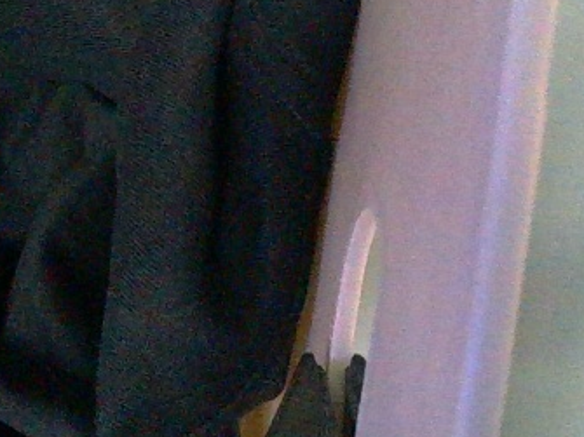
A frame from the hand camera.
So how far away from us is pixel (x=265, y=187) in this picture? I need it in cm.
12.4 cm

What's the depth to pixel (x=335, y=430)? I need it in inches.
3.5 in

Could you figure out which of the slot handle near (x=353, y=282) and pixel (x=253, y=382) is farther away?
Pixel (x=253, y=382)

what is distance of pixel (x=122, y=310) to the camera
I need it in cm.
11.8 cm

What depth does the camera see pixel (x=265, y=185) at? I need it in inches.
4.9 in

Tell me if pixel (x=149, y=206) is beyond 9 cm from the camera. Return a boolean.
True

